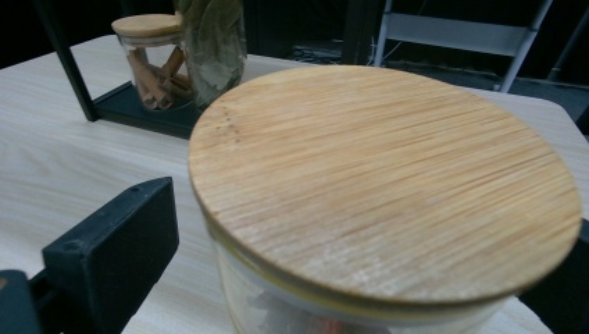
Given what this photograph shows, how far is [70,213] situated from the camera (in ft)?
0.809

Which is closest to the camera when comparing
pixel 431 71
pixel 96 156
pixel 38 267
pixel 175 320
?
pixel 175 320

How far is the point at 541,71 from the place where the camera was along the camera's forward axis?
190.3 cm

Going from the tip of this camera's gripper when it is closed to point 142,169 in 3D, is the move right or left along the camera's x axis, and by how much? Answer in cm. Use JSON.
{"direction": "left", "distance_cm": 15.5}

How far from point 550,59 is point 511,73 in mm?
428

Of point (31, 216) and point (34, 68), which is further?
point (34, 68)

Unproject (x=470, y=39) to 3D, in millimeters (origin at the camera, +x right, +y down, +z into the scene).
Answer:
(1009, -726, 1716)

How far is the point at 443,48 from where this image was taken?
2034mm

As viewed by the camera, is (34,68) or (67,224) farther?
(34,68)

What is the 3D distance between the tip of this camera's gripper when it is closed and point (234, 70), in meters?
0.242

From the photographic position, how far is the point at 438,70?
2104mm

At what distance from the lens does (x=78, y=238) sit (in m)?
0.062

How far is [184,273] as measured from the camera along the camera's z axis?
20.7 centimetres

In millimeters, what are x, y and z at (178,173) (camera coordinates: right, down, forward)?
(-109, 6, 286)

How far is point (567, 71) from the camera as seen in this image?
1860 millimetres

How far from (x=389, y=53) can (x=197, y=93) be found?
194.4cm

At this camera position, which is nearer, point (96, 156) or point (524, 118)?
point (96, 156)

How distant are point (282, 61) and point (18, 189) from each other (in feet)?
1.266

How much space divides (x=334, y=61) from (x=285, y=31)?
1.313 feet

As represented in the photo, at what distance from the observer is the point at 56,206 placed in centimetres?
25.2

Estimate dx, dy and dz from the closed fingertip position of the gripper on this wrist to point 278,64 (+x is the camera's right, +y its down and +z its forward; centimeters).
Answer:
(-3.4, -17.6, 38.9)

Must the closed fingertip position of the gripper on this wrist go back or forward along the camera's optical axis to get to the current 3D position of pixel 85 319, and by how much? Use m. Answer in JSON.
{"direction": "back", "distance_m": 0.051}

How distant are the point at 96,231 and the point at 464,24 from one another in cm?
206.9

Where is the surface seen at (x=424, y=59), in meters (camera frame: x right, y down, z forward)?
(0.915, -0.753, 2.110)

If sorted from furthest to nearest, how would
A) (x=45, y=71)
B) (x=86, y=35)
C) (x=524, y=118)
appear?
(x=86, y=35), (x=45, y=71), (x=524, y=118)

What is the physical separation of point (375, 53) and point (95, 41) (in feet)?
5.650

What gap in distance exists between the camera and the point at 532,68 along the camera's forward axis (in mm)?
1904
